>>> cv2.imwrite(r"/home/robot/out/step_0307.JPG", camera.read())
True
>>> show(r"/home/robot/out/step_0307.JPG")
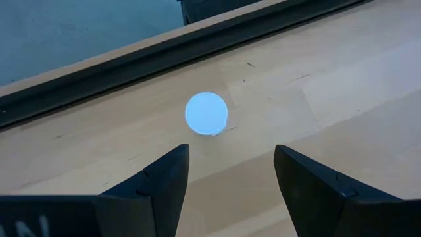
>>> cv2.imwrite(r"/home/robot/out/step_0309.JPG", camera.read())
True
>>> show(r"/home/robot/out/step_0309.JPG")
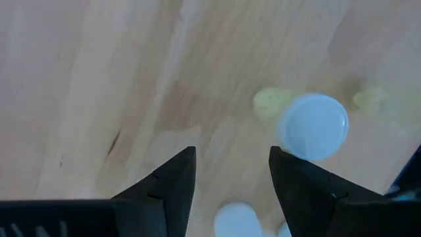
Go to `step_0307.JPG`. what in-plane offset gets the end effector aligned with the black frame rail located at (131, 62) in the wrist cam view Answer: Approximately 7.8 cm to the left and 4.0 cm up.
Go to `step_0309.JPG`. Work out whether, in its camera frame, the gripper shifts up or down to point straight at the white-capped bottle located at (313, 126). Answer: Direction: up.
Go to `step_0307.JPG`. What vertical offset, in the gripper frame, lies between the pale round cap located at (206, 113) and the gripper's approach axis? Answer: Jog 1.5 cm up.
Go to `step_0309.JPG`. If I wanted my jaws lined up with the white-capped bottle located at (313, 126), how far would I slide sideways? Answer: Roughly 3.1 cm to the right for the white-capped bottle located at (313, 126).
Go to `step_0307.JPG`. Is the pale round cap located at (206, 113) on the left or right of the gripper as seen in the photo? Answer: Looks like left.
